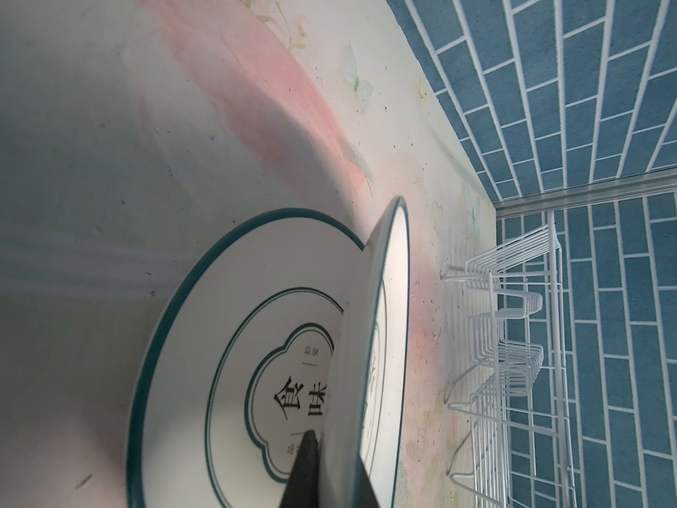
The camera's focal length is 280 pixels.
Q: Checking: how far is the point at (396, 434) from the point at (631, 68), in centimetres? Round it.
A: 50 centimetres
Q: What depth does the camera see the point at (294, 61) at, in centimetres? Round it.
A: 19 centimetres
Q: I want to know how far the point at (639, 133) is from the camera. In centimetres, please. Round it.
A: 50 centimetres
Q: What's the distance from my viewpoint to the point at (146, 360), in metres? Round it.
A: 0.09 metres
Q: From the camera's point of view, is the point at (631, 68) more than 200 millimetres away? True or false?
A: true
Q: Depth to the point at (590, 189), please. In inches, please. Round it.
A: 26 inches
